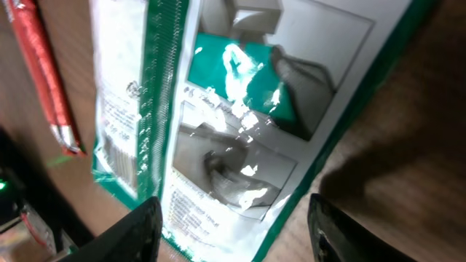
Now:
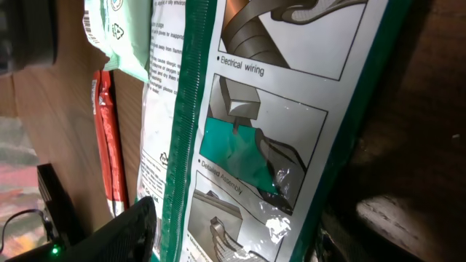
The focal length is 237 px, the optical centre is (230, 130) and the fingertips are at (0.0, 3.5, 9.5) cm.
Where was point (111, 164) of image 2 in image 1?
[48, 84]
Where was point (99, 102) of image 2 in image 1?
[16, 4]
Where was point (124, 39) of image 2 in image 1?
out of view
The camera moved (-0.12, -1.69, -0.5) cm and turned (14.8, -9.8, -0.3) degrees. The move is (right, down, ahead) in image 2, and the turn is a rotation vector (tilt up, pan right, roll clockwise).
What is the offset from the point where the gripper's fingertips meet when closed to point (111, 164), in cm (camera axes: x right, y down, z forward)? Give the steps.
Match in image 1: (48, 84)
Lens distortion: small
Without the rotation = (48, 84) rotated by (-14.8, 9.8, 0.3) degrees = (108, 147)
Shift in y = 147 - 164 = -17 px
Pixels from centre = 147 - 130 = 17 px
Depth = (focal length * move down - pixels from centre * move ahead) / shift = (237 * (-1.69) - 17 * (-0.5)) / (-17) = (-400.53 - (-8.5)) / (-17) = -392.03 / (-17) = 23.1 cm
Right of the camera = (x - centre x) * depth / focal length = (111 - 230) * 23.1 / 237 = -11.6 cm
Down from the camera = (y - centre y) * depth / focal length = (164 - 130) * 23.1 / 237 = 3.3 cm
Offset = (right, down, depth) - fingertips = (-11.6, 3.3, 23.1) - (0.0, 3.5, 9.5) = (-11.6, -0.2, 13.6) cm
Between the fingers? no
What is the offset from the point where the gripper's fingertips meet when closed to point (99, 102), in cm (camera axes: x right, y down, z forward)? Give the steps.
Match in image 1: (16, 4)
Lens distortion: small
Without the rotation = (16, 4) rotated by (-14.8, 9.8, 0.3) degrees = (95, 83)
Shift in y = 83 - 102 = -19 px
Pixels from centre = 83 - 130 = -47 px
Depth = (focal length * move down - pixels from centre * move ahead) / shift = (237 * (-1.69) - (-47) * (-0.5)) / (-19) = (-400.53 - 23.5) / (-19) = -424.03 / (-19) = 22.3 cm
Right of the camera ≈ -12.5 cm
Down from the camera ≈ -2.6 cm
Offset = (right, down, depth) - fingertips = (-12.5, -2.6, 22.3) - (0.0, 3.5, 9.5) = (-12.5, -6.1, 12.8) cm
Between the fingers? no
